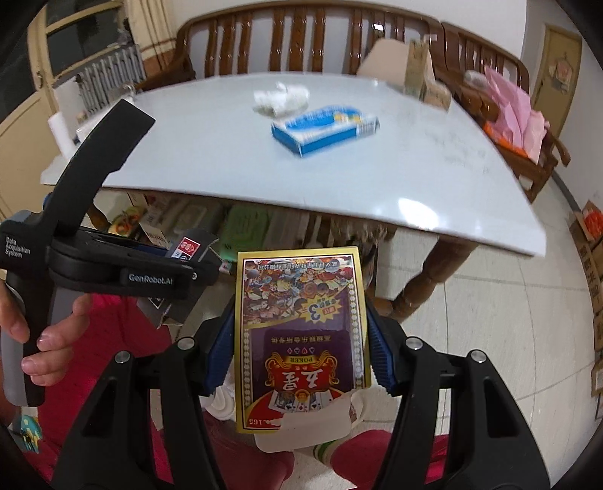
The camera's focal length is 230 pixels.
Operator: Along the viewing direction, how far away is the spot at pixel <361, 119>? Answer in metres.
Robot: About 0.234 metres
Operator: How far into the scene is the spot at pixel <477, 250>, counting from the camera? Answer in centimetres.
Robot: About 75.6 centimetres
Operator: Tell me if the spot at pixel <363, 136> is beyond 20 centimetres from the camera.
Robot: Yes
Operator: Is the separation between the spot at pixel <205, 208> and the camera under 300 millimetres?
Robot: No
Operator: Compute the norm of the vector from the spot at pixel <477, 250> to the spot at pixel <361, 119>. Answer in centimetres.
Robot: About 85.6 centimetres
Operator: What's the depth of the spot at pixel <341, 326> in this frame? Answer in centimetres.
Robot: About 9.1 centimetres
